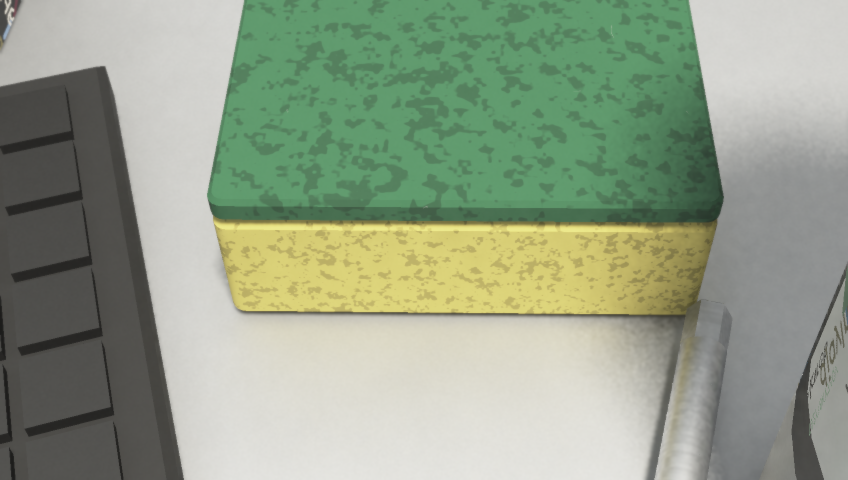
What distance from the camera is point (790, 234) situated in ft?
0.874

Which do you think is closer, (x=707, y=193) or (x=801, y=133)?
(x=707, y=193)

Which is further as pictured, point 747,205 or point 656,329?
point 747,205

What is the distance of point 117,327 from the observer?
237 millimetres

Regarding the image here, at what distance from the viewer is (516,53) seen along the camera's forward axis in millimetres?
252

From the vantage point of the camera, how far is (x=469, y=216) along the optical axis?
0.228 m

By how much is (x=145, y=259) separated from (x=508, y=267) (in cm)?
8.4

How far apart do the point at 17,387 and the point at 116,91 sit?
0.322ft

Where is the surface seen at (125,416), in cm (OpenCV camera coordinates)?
(-5.7, 3.3, 22.4)

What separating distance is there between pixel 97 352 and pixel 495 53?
102 millimetres

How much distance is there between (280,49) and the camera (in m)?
0.254

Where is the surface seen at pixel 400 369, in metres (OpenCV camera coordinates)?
(-0.005, 0.027, 0.246)

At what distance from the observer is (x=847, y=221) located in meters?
0.269

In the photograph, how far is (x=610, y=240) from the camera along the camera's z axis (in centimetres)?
23.2

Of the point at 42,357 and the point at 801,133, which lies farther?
the point at 801,133

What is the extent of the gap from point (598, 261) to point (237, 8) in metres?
0.137

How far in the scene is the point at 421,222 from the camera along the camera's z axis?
9.11 inches

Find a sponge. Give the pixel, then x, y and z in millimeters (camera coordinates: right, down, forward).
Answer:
(466, 157), at (8, -16, 233)
